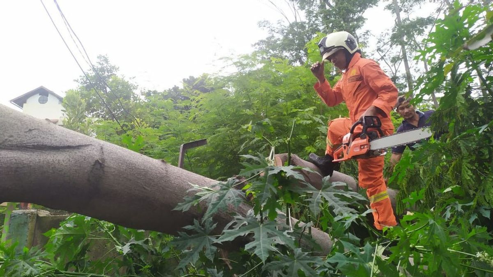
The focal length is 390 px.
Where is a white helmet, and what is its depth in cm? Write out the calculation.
Position in the image: (337, 44)
Endpoints: (318, 47), (355, 40)
Span in pixels = √((355 - 318)² + (47 - 40)²) = 38 px
Physical span ≈ 32.0 cm
Depth = focal length × physical span / span in pixels = 390 × 32.0 / 38 = 328.4 cm
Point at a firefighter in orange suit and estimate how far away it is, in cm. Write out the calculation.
Position in the image: (360, 104)
Endpoints: (340, 31), (379, 228)
Span in pixels = √((379 - 340)² + (228 - 31)²) = 201 px
Physical span ≈ 163.4 cm
Depth = focal length × physical span / span in pixels = 390 × 163.4 / 201 = 317.0 cm
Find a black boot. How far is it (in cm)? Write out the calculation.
Position in the image: (323, 163)
Endpoints: (308, 156), (336, 169)
Span in pixels = √((336 - 308)² + (169 - 156)²) = 31 px
Physical span ≈ 25.0 cm
Depth = focal length × physical span / span in pixels = 390 × 25.0 / 31 = 314.5 cm
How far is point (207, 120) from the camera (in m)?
4.20
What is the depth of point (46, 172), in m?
1.68
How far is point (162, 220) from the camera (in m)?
1.88
